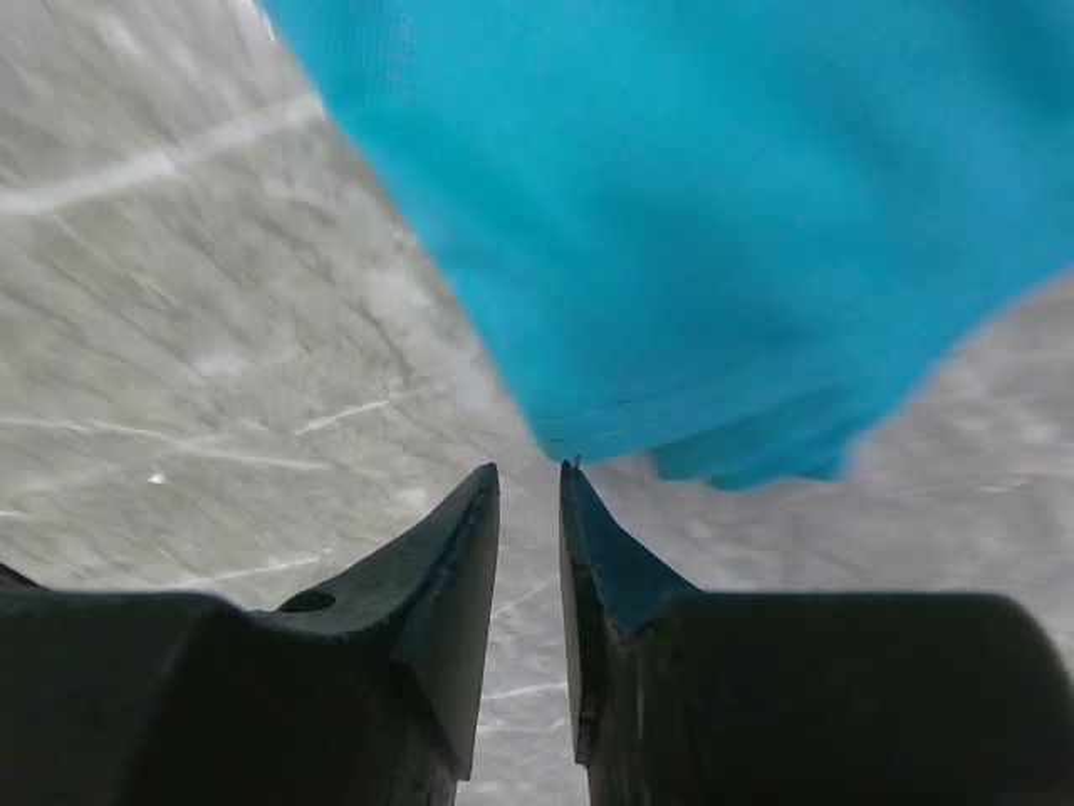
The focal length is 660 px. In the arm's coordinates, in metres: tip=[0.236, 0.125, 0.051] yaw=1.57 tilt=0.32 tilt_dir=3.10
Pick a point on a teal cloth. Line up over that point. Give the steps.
Teal cloth: pixel (714, 222)
Going straight down, the gripper lands at: (530, 395)
Offset right in the image ≈ 0.044 m
Offset up in the image ≈ 0.049 m
Image right, in the arm's axes = (cos(yaw), sin(yaw)) = (cos(1.57), sin(1.57)) = (0.001, 1.000)
Image up, in the arm's axes = (-sin(yaw), cos(yaw)) = (-1.000, 0.001)
Move = offset right × image right + offset up × image up = 0.044 × (0.001, 1.000) + 0.049 × (-1.000, 0.001) = (-0.049, 0.044) m
New position = tip + move = (0.236, 0.125) + (-0.049, 0.044) = (0.187, 0.169) m
Distance to move = √((-0.049)² + 0.044²) = 0.066 m
Lined up already (within 0.02 m)? 0.066 ≥ 0.02, so no
